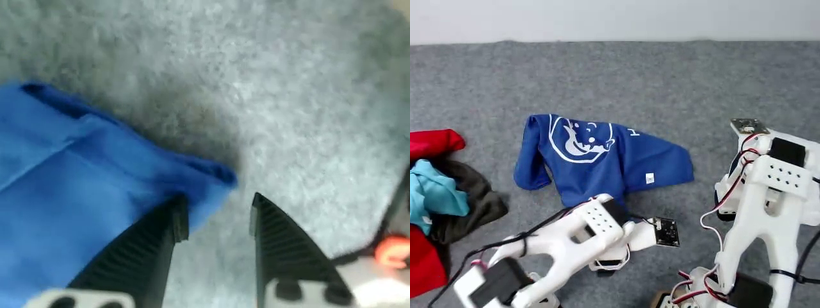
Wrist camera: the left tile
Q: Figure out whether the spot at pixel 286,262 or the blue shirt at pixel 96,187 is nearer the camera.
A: spot at pixel 286,262
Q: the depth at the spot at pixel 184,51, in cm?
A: 9.9
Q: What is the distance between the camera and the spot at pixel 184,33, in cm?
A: 9.7
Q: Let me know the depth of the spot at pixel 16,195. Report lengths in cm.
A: 11.1
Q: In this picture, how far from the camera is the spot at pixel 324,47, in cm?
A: 10.4
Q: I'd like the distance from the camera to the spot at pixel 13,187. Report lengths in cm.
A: 10.9
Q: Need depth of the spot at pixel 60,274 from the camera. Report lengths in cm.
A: 12.9
